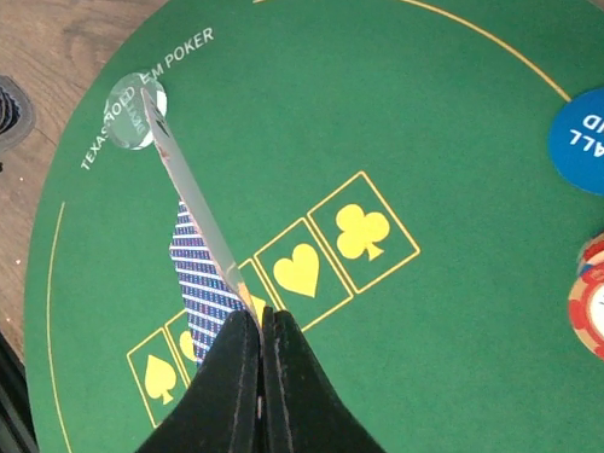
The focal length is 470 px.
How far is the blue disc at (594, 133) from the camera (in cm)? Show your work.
True size ≈ 4.7 cm
Endpoints: (594, 89), (594, 192)
Size in pixels = 192 - 89 = 103 px
Distance = focal length × true size / size in pixels = 470 × 4.7 / 103 = 21.4 cm
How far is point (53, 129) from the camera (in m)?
0.440
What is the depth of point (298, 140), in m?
0.295
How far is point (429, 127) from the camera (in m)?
0.253
